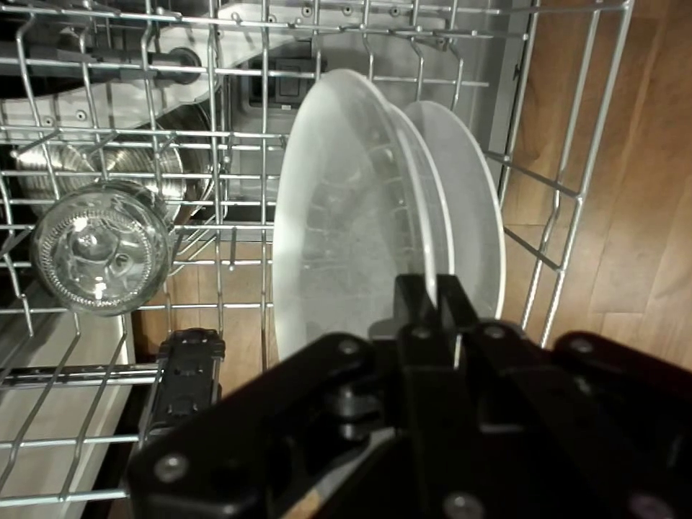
(1) Camera distance of pixel (685, 83)?
A: 3363 millimetres B: 1923 millimetres C: 1099 millimetres D: 628 millimetres
Solution: C
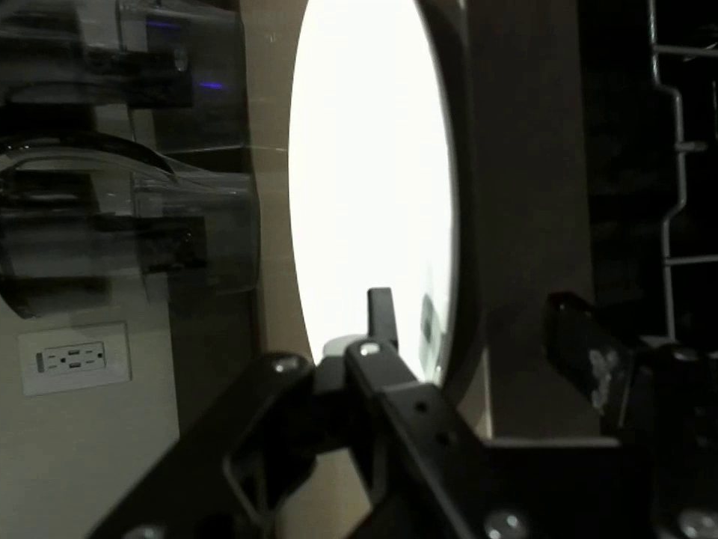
(2) Camera distance of pixel (553, 191)?
A: 166 millimetres B: 86 millimetres
Solution: A
